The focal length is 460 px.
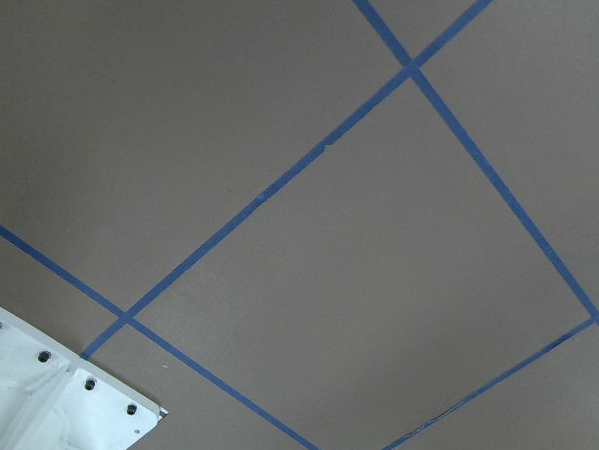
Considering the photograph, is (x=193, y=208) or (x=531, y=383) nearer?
(x=193, y=208)

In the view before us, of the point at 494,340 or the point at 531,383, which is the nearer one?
the point at 494,340

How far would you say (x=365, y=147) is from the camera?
43.5 cm

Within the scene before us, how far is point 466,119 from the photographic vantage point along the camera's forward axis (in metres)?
0.428

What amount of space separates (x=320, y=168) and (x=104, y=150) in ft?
0.660

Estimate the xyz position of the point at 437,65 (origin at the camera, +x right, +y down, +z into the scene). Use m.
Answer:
(0.123, -0.142, 0.405)

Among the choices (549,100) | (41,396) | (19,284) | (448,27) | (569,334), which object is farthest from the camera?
(569,334)

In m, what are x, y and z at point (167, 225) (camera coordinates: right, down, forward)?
(-0.132, 0.000, 0.457)

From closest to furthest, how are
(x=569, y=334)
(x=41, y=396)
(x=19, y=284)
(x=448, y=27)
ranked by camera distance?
(x=448, y=27)
(x=19, y=284)
(x=41, y=396)
(x=569, y=334)

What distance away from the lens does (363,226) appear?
471mm

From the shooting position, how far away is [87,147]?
419 millimetres

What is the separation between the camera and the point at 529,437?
0.634m

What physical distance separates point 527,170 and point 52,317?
1.714 feet

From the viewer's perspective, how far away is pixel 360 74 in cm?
40.4

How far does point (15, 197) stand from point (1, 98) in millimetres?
93

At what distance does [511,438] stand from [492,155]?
426 millimetres

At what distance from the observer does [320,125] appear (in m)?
0.423

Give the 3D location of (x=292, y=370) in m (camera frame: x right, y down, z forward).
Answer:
(-0.009, 0.175, 0.551)

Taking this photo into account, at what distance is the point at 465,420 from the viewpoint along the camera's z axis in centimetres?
60.9

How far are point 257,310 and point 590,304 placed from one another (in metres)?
0.394

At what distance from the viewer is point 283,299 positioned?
1.658 feet

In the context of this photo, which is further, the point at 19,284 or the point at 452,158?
the point at 19,284

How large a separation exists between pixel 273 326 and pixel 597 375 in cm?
43.3
